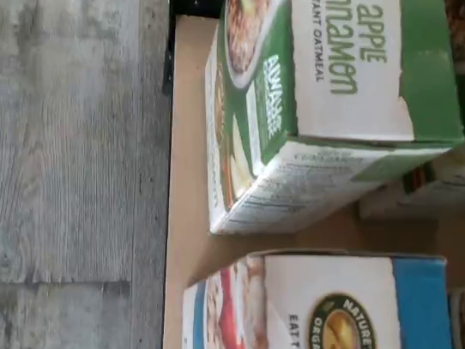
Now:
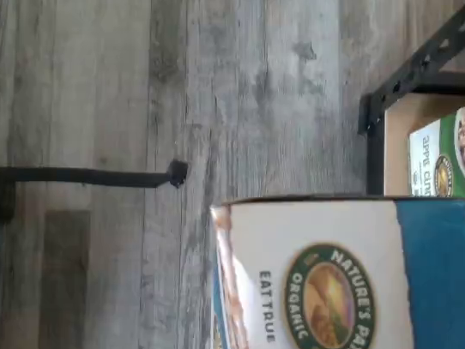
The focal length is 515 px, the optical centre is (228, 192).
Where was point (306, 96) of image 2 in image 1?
[91, 41]
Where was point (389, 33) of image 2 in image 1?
out of view
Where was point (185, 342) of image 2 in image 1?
out of view
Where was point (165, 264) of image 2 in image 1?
out of view
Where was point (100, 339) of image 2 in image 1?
out of view
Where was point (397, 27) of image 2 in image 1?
out of view
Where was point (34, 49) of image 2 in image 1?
out of view
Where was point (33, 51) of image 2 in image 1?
out of view
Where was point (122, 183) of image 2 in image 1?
out of view
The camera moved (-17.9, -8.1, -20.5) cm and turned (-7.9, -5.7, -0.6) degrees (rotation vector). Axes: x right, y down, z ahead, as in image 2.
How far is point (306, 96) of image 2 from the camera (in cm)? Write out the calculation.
Same point in image 1: (91, 41)
Lens distortion: small
With the camera's turn undone = (91, 41) rotated by (7.9, 5.7, 0.6) degrees = (141, -37)
Disparity in x = 141 − 306 = -165 px
Pixels from centre = 141 − 228 = -87 px
Depth = (focal length × move right − pixels from centre × move ahead) ÷ disparity = (515 × (-17.9) − (-87) × (-20.5)) ÷ (-165) = (-9218.5 − 1783.5) ÷ (-165) = -11002 ÷ (-165) = 66.7 cm
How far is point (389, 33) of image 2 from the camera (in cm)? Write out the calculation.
Same point in image 1: out of view, so can't triangulate
Estimated depth ≈ 68.5 cm
